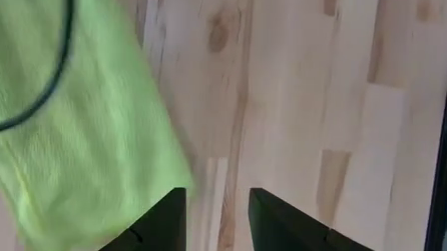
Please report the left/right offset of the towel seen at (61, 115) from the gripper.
left by 12.1 cm
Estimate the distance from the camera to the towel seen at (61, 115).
27.3 cm
